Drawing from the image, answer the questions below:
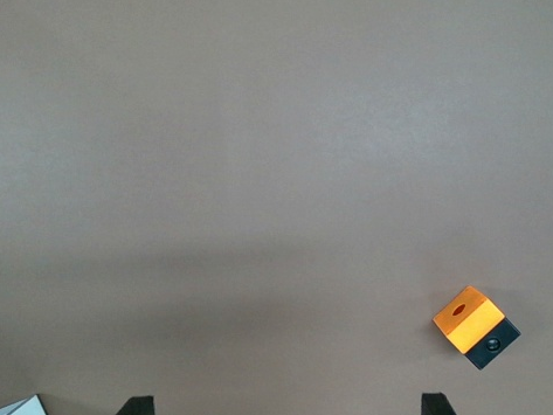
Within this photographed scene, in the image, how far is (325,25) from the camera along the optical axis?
60.4 cm

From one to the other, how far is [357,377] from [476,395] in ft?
0.58

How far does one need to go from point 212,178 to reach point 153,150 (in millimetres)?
88

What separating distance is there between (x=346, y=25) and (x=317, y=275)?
337 millimetres

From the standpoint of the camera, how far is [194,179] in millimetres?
638

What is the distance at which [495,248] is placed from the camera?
602mm

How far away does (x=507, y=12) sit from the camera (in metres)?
0.58

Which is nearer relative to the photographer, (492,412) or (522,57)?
(522,57)

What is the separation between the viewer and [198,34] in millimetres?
623

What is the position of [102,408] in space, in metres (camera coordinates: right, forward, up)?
(-0.259, 0.677, -0.300)

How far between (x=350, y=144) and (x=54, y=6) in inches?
16.95

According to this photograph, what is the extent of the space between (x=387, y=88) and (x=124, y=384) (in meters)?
0.56

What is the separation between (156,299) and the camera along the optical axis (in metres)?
0.66

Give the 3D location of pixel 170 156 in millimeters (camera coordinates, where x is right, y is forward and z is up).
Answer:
(-144, 639, 69)

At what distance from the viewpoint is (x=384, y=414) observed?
635 millimetres

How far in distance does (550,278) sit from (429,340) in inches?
7.50

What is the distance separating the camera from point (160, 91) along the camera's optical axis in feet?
2.08

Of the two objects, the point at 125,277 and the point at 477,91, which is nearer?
the point at 477,91

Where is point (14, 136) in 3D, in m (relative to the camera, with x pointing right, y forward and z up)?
(-0.357, 0.658, 0.097)

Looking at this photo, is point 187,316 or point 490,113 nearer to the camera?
point 490,113

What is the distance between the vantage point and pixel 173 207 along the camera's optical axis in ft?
2.11
